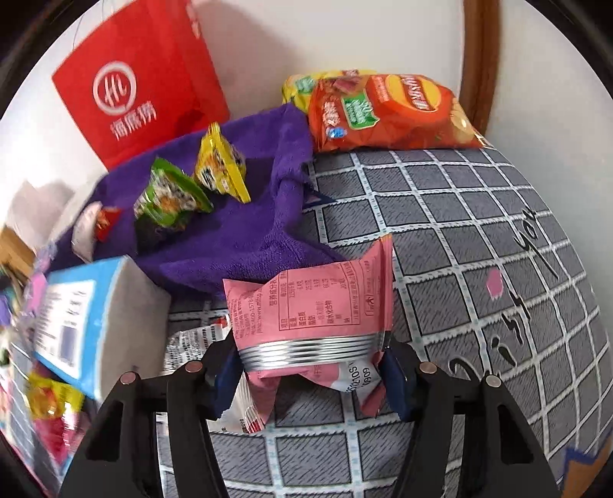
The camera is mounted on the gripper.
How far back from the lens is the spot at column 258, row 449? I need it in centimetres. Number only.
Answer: 9.6
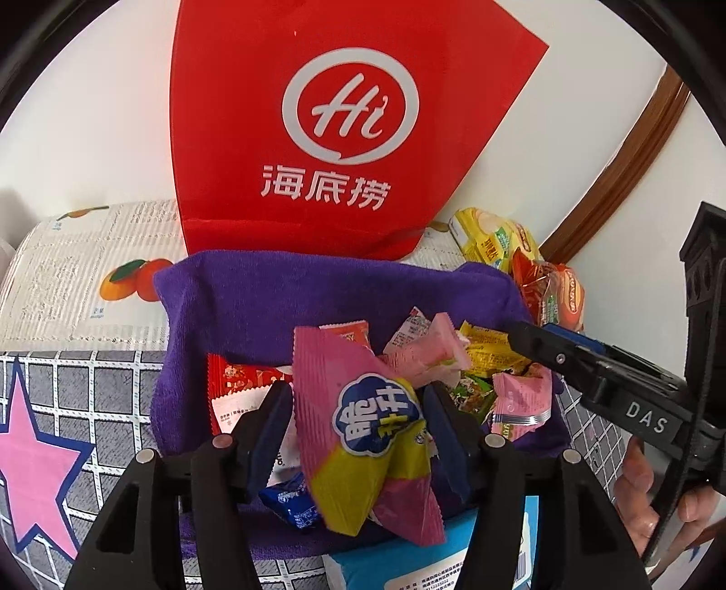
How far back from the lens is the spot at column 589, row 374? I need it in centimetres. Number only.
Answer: 8.6
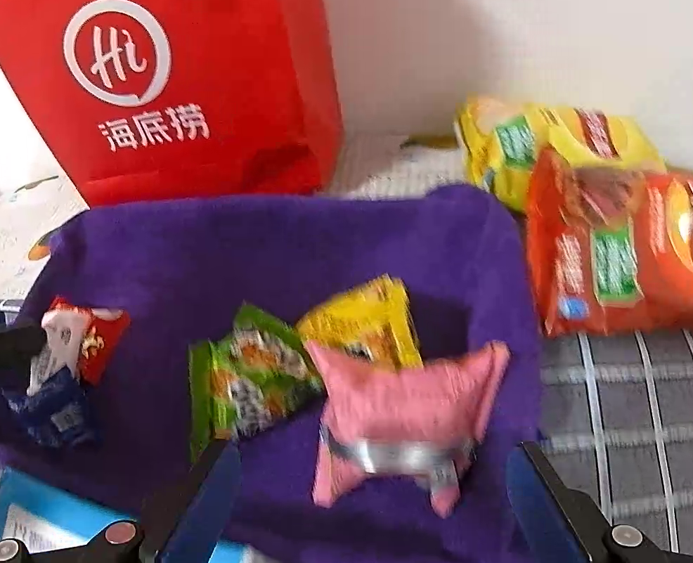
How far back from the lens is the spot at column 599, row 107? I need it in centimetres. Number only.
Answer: 33.8
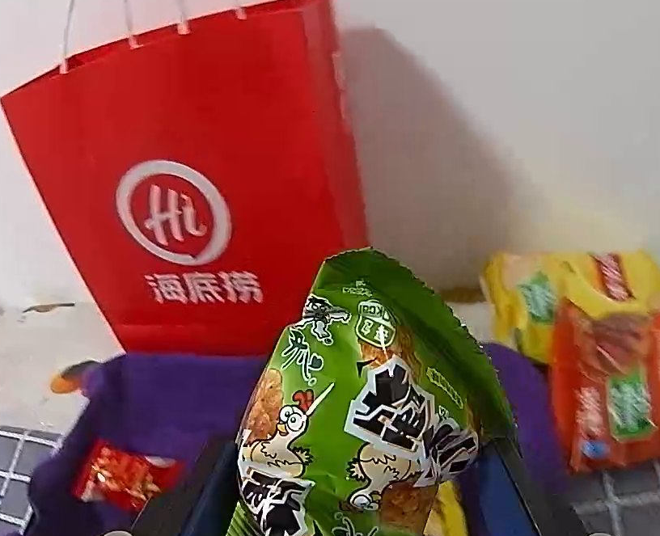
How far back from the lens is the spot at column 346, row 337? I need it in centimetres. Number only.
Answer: 9.4
